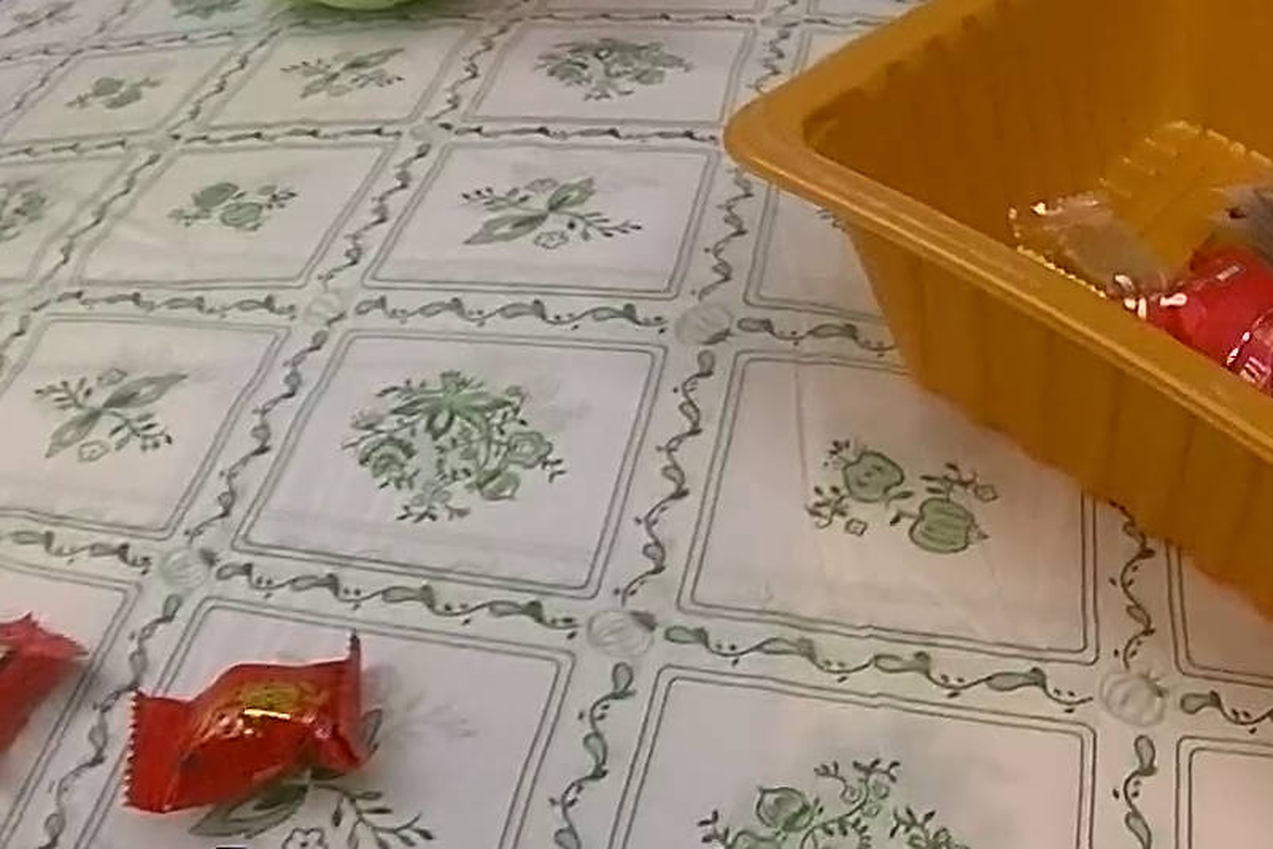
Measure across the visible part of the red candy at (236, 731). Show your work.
Real size ≈ 4.5 cm
Endpoints: (128, 756), (361, 704)
Size in the image = √((361 − 128)² + (756 − 704)²) = 239 px
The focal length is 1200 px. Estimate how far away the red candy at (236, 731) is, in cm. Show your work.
Distance from the camera = focal length × real size ÷ size in the image = 1200 × 4.5 ÷ 239 = 22.6 cm
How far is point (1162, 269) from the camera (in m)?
0.251
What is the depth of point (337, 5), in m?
0.412
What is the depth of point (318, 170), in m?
0.350
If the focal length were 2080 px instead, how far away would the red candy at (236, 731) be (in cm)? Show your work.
Distance from the camera = focal length × real size ÷ size in the image = 2080 × 4.5 ÷ 239 = 39.2 cm
